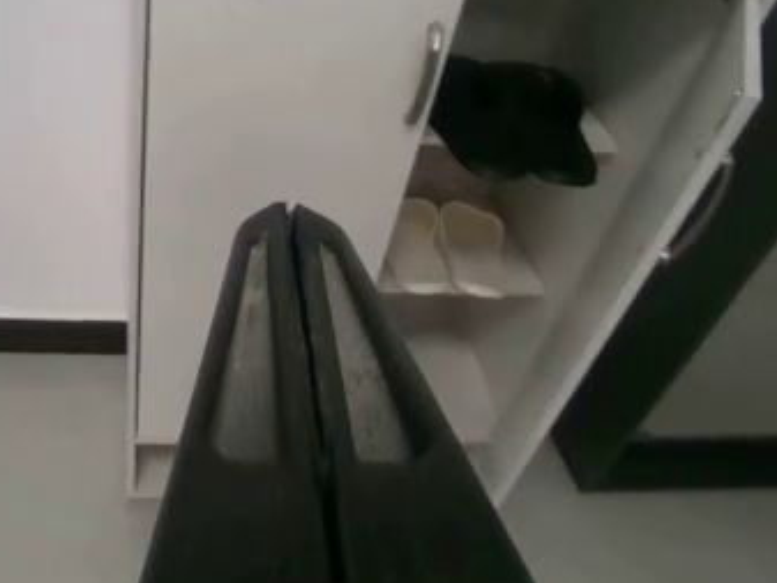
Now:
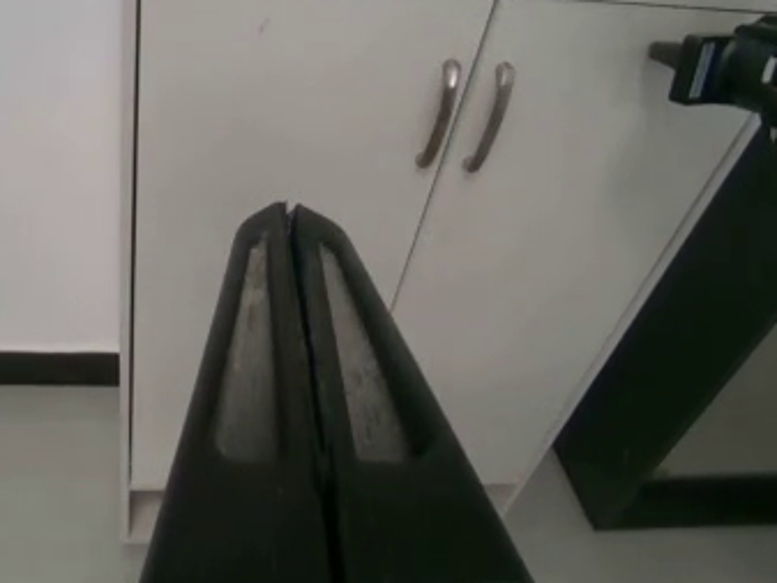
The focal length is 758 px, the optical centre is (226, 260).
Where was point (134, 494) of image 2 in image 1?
[141, 449]
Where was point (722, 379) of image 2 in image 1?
[699, 339]
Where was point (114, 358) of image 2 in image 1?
[122, 326]
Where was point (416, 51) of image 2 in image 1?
[403, 15]
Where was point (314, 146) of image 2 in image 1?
[311, 104]
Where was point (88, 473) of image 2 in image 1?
[96, 434]
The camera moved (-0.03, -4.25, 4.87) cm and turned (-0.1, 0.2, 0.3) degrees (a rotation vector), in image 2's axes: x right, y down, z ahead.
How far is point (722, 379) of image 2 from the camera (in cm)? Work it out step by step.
Match in image 1: (699, 339)
Lens distortion: small
With the camera's turn undone = (699, 339) rotated by (0.1, -0.2, -0.3) degrees = (696, 335)
Disparity in y = 335 − 379 = -44 px
Pixels from centre = 335 − 260 = 75 px
Depth = (focal length × move down − pixels from centre × move ahead) / disparity = (758 × (-4.25) − 75 × 4.87) / (-44) = (-3221.5 − 365.25) / (-44) = -3586.75 / (-44) = 81.5 cm
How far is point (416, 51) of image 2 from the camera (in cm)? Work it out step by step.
Match in image 1: (403, 15)
Lens distortion: small
With the camera's turn undone = (403, 15) rotated by (0.1, -0.2, -0.3) degrees = (399, 13)
Disparity in y = 13 − 51 = -38 px
Pixels from centre = 13 − 260 = -247 px
Depth = (focal length × move down − pixels from centre × move ahead) / disparity = (758 × (-4.25) − (-247) × 4.87) / (-38) = (-3221.5 − (-1202.89)) / (-38) = -2018.61 / (-38) = 53.1 cm
